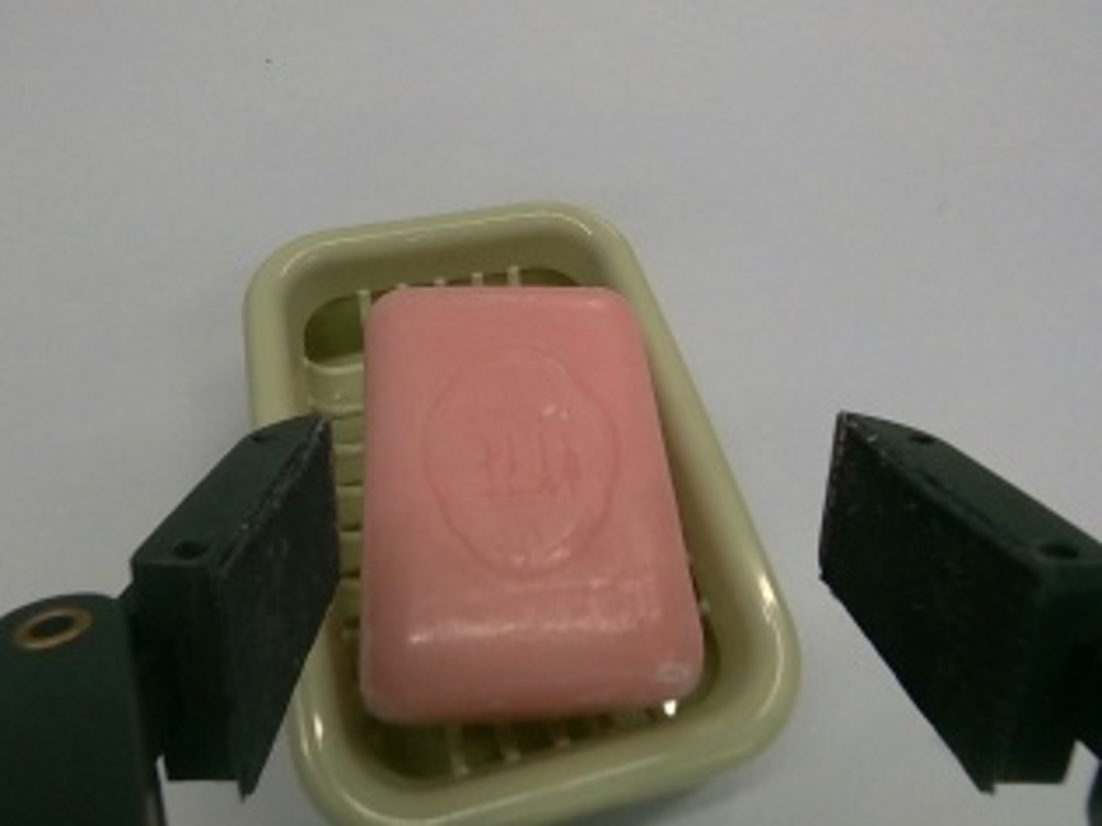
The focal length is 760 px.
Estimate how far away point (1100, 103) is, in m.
0.254
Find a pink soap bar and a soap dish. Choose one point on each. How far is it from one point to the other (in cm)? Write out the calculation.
Pink soap bar: at (530, 600), depth ≈ 11.4 cm
Soap dish: at (491, 778), depth ≈ 11.5 cm
Gap across the image ≈ 2.8 cm
Depth gap = 11.5 - 11.4 = 0.1 cm
Total distance = √(gap across the image² + depth gap²) = √(2.8² + 0.1²) = 2.8 cm
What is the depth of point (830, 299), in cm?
20.6
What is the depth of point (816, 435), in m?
0.185
